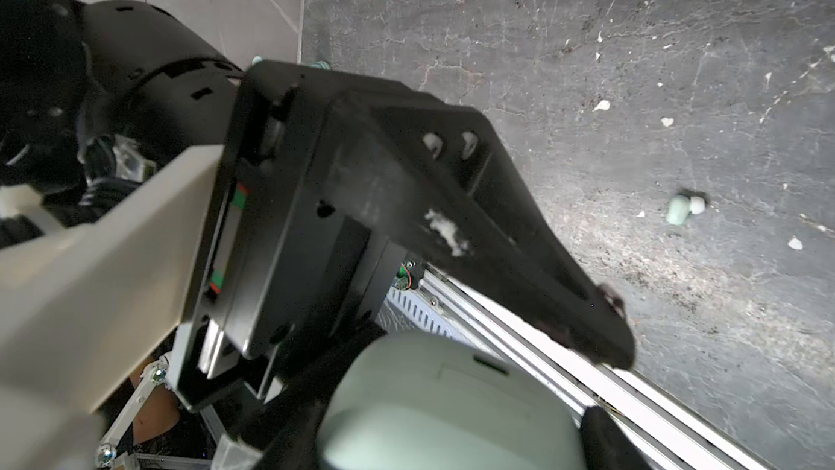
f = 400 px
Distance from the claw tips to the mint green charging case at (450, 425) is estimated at 2 cm.
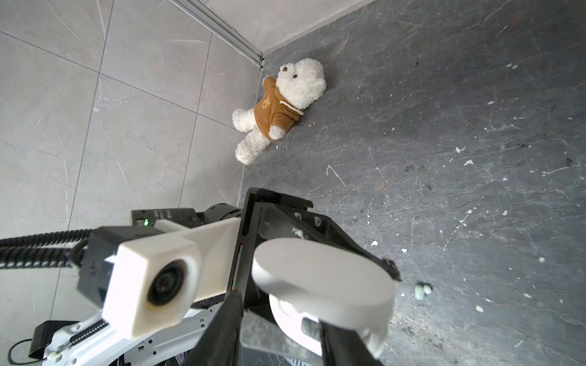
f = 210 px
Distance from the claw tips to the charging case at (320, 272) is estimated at 3 cm.
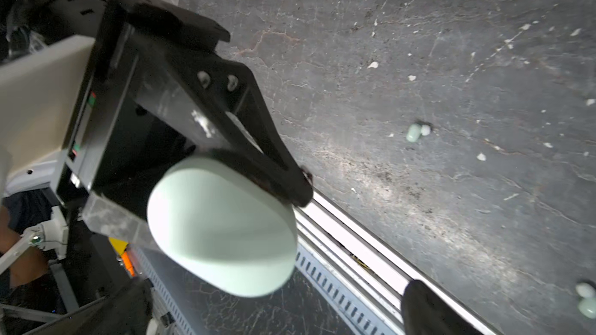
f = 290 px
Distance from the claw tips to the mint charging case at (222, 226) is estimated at 3 cm.
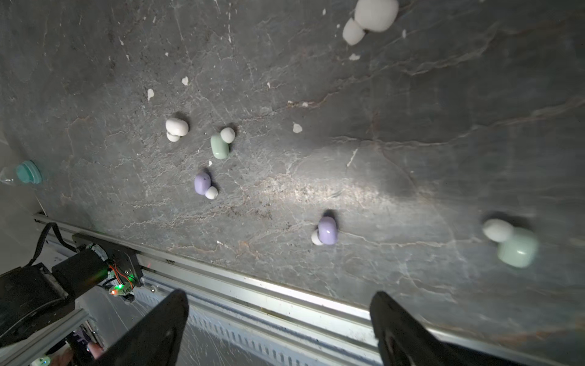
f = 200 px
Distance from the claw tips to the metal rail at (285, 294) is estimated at 15 cm.
